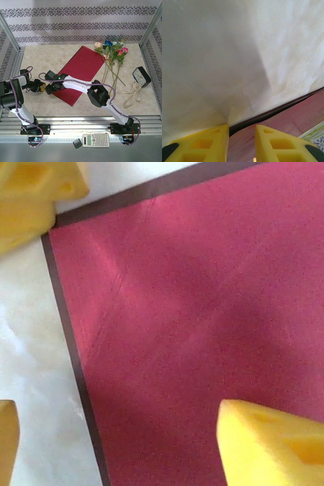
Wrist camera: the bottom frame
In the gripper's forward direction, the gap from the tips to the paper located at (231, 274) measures 2.9cm.
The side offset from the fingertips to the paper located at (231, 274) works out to 3.5cm right.
